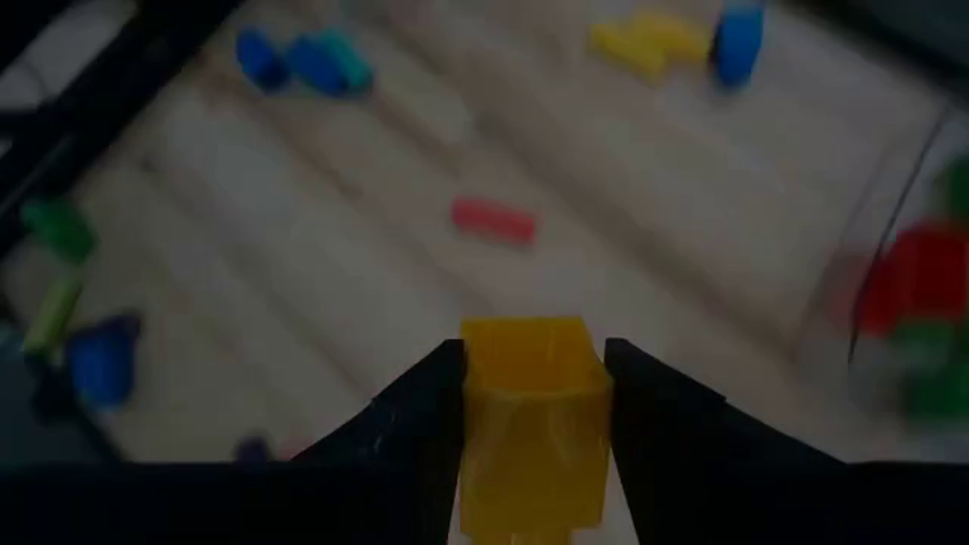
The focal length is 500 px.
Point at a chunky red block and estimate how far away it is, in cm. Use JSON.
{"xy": [482, 217], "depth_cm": 43.7}
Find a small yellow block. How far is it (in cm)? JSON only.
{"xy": [613, 43], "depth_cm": 44.7}
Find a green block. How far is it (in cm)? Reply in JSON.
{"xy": [55, 221], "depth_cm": 48.5}
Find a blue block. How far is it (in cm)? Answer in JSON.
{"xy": [261, 61], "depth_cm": 48.5}
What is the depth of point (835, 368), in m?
0.381
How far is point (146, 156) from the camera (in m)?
0.524
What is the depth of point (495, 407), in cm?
9.5
